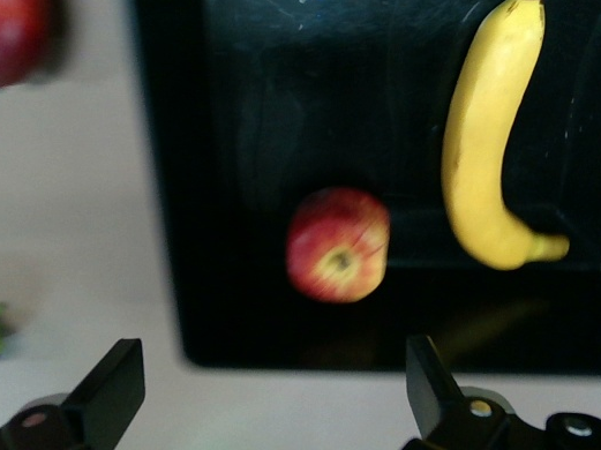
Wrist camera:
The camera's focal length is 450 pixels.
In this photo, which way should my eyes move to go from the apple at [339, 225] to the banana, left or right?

right

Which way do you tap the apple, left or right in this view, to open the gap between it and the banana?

left

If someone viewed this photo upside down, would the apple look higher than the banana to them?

yes

